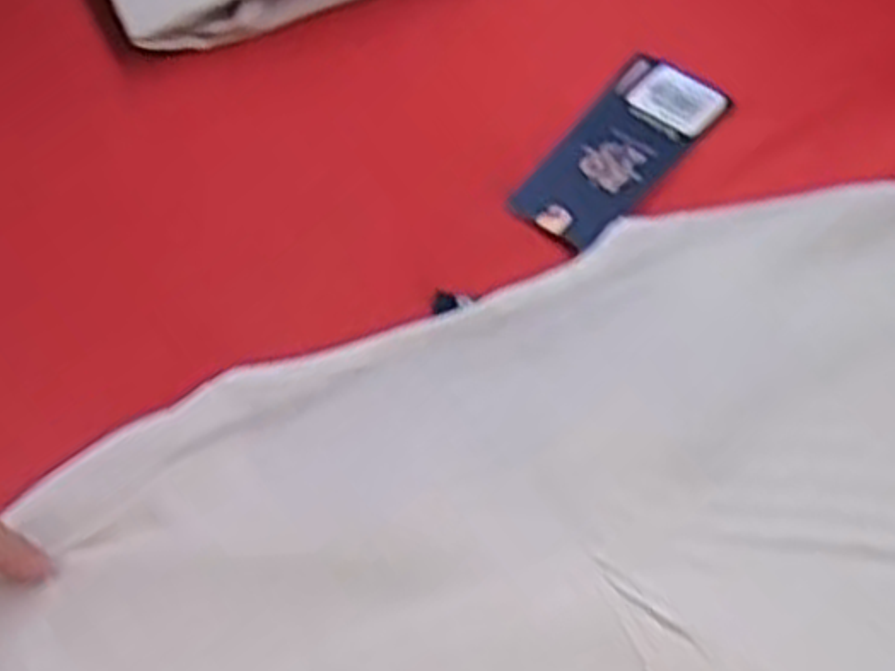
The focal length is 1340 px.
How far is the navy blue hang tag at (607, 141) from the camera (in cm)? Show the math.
Edges: (690, 73), (541, 232)
True span ≈ 9.5 cm
Span in the image = √((690 − 541)² + (232 − 73)²) = 218 px
Distance = focal length × true span ÷ span in the image = 1340 × 9.5 ÷ 218 = 58.4 cm
